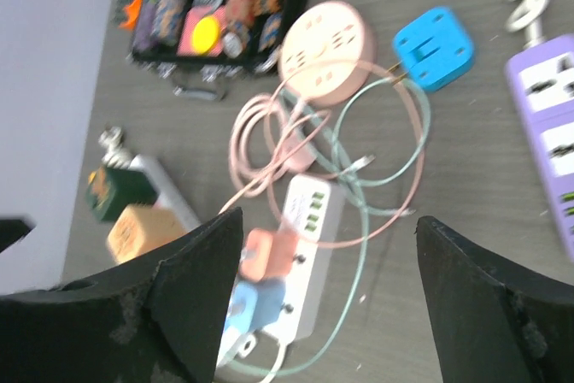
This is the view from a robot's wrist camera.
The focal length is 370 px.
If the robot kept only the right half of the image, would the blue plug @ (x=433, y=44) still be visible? yes
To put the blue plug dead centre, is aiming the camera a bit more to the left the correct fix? no
